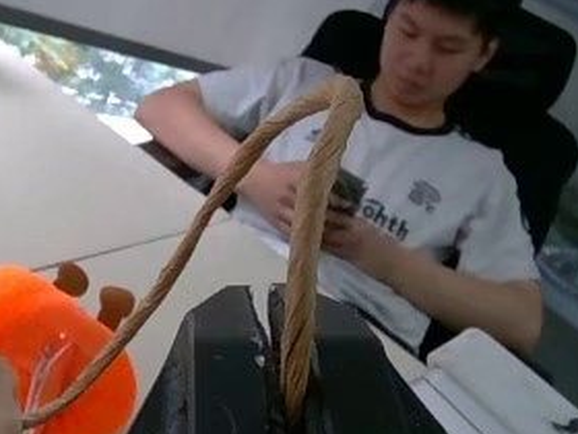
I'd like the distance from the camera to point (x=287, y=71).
125.4 centimetres

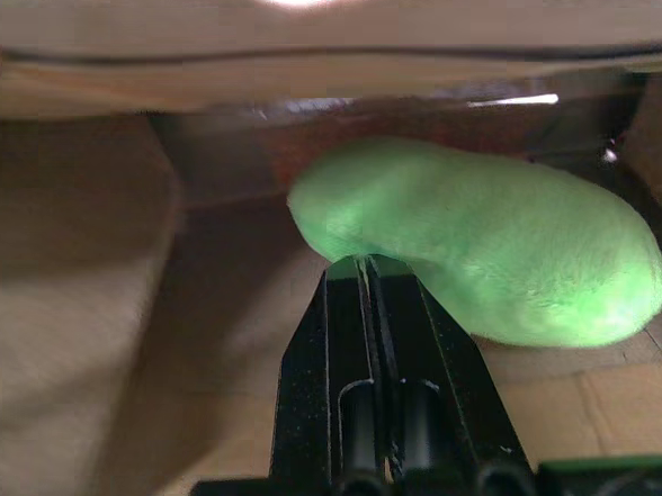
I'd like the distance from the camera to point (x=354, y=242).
10.5 centimetres

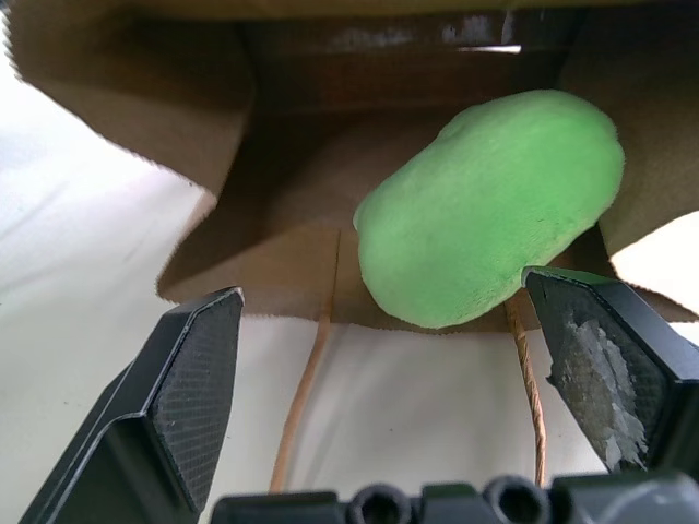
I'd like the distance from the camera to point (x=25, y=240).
21.6 centimetres

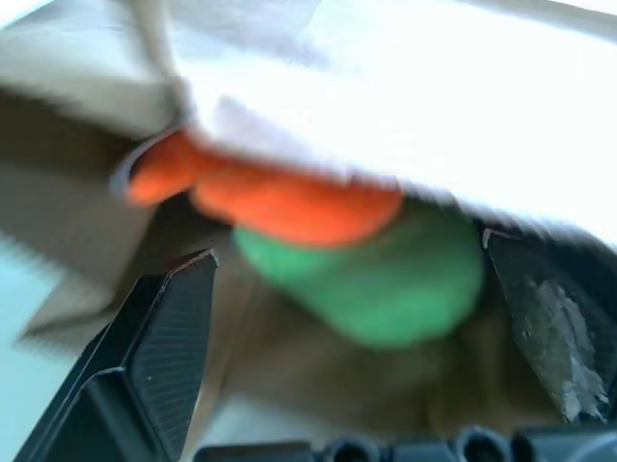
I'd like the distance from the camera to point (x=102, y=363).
6.1 centimetres

